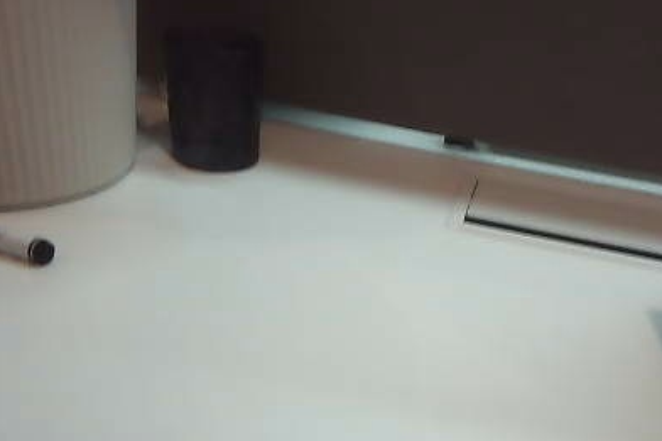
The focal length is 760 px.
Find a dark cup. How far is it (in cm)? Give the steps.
Pixel: (213, 65)
Edges: (212, 29), (212, 169)
Span in pixels = 169 - 29 = 140 px
Actual span ≈ 11.1 cm
Distance = focal length × actual span / span in pixels = 760 × 11.1 / 140 = 60.3 cm
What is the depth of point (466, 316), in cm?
50.2
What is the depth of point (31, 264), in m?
0.494
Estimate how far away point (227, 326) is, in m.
0.460
